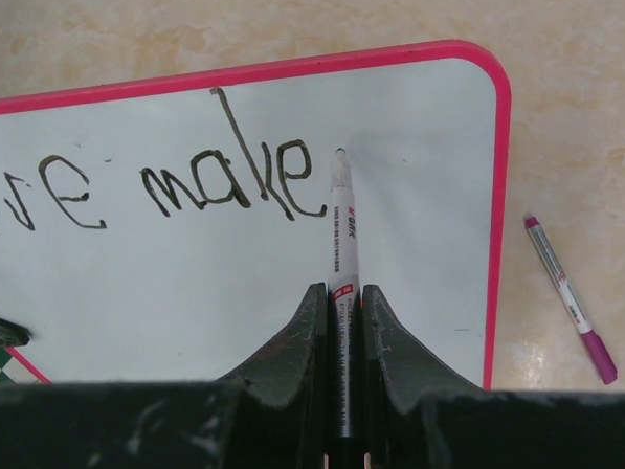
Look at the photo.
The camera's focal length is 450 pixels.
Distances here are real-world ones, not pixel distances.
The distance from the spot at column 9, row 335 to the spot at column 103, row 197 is 156 millimetres.
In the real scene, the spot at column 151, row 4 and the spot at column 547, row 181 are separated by 426 millimetres, point to point.
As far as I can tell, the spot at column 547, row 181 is 359 millimetres from the camera.
